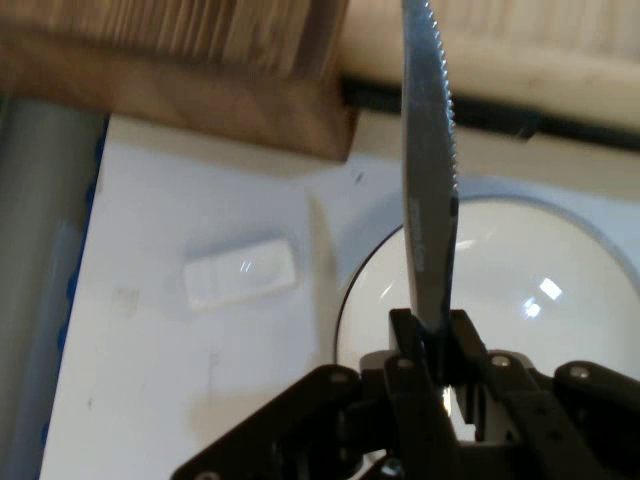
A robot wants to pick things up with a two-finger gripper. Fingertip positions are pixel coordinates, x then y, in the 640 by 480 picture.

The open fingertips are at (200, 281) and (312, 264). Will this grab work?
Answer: No

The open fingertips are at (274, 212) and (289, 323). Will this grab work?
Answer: Yes

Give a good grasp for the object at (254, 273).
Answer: [[238, 236], [250, 316]]

